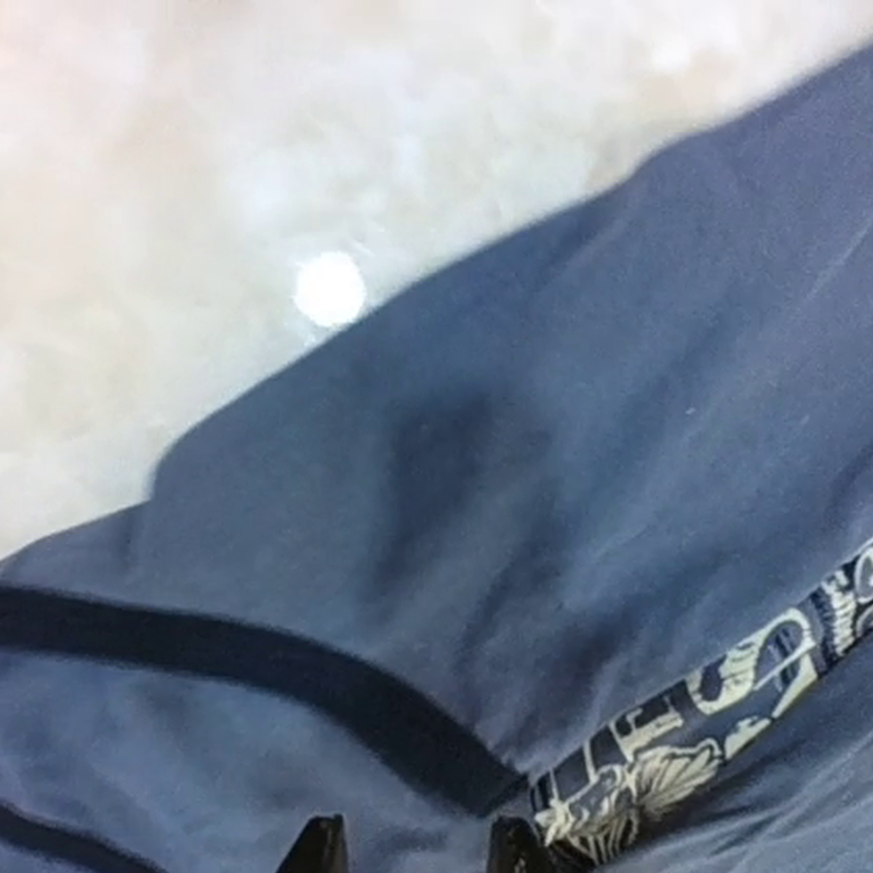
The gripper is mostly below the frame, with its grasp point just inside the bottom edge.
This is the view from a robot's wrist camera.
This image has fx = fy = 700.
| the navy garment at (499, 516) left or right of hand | Right |
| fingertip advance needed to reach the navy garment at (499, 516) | 0.089 m |
